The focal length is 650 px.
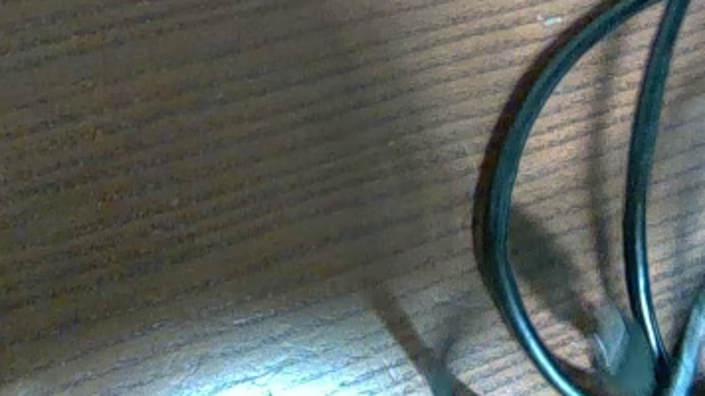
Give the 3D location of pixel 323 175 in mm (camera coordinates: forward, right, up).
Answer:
(123, -6, 4)

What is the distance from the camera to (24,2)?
0.104m

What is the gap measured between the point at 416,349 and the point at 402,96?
0.051 m

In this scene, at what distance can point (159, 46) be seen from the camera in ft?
0.366

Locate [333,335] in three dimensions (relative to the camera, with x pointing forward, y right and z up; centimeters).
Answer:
(12.5, -0.4, -2.7)

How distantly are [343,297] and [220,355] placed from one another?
0.026 meters

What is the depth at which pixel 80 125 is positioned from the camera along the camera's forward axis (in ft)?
0.354

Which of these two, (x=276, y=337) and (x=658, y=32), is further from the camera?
(x=658, y=32)

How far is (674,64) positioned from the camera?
0.491 feet

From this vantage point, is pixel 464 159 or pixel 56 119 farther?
pixel 464 159

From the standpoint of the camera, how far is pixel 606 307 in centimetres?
14.7

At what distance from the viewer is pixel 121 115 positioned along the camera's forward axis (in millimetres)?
110

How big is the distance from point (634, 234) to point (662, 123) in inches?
1.05

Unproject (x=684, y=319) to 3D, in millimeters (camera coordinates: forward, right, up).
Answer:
(155, 79, -29)

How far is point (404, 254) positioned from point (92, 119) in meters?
0.064

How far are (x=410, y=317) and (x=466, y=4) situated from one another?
6.4 cm

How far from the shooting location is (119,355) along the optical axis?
11.2 centimetres

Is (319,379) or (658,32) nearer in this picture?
(319,379)

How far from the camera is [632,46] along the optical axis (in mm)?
145

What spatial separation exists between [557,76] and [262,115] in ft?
0.205

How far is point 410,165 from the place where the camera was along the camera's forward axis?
0.423 ft
